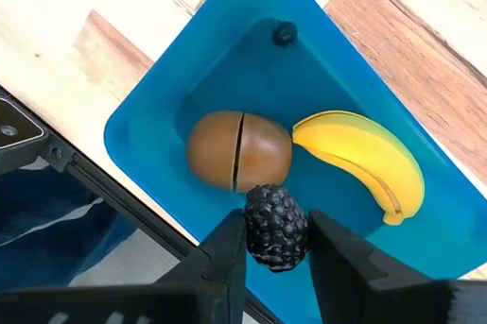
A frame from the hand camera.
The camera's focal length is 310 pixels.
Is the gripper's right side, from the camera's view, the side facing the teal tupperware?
no
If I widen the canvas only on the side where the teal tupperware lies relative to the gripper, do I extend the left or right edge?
left
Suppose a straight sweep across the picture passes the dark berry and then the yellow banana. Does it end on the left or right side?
right
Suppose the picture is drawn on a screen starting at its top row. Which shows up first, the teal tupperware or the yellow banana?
the teal tupperware
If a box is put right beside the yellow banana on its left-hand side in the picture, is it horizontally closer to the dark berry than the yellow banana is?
yes
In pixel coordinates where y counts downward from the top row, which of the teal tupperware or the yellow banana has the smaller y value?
the teal tupperware
